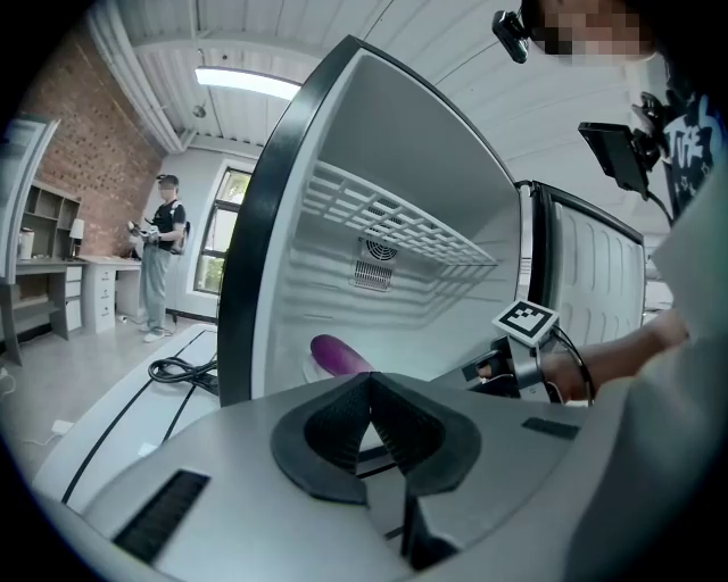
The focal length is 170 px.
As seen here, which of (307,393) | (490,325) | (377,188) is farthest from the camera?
(490,325)

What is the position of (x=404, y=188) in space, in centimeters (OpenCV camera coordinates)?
(8.1, -21.0, 32.1)

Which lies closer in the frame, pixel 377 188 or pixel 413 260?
pixel 377 188

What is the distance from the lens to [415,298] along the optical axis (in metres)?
0.411

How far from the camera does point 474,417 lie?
2.06 inches

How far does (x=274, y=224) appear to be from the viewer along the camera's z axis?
86 mm

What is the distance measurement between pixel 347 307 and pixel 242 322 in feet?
0.837

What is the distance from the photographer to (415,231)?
0.799 feet

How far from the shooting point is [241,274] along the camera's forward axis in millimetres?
81

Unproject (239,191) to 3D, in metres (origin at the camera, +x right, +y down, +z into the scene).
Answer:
(-2.069, -1.620, 2.231)

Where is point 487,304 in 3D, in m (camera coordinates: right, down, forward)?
(0.241, 0.029, 0.298)

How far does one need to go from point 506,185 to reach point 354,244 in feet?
1.061

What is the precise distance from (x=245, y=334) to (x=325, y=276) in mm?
231

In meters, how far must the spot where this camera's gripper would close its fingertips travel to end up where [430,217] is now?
0.172

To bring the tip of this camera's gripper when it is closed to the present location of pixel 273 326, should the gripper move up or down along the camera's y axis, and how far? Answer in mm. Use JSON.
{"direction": "up", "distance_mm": 30}

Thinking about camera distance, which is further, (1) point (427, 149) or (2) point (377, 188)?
(1) point (427, 149)

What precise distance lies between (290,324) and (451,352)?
1.106ft

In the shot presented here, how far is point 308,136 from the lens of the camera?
8.7 cm

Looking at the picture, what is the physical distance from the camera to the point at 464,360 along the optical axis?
315 mm

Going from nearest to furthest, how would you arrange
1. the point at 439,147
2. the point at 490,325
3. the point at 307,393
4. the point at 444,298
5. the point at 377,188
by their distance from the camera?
1. the point at 307,393
2. the point at 377,188
3. the point at 439,147
4. the point at 490,325
5. the point at 444,298

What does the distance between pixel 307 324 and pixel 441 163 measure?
1.218 feet

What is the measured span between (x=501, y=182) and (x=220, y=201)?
3.442 m

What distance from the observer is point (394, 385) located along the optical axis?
8.8cm

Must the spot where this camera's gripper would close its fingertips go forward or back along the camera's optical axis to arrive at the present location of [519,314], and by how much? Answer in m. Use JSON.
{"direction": "forward", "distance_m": 0.061}

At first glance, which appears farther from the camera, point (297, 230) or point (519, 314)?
point (297, 230)

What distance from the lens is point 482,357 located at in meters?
0.172

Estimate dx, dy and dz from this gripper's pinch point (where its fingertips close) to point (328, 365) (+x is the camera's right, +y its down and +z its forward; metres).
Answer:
(-0.060, 0.054, 0.118)
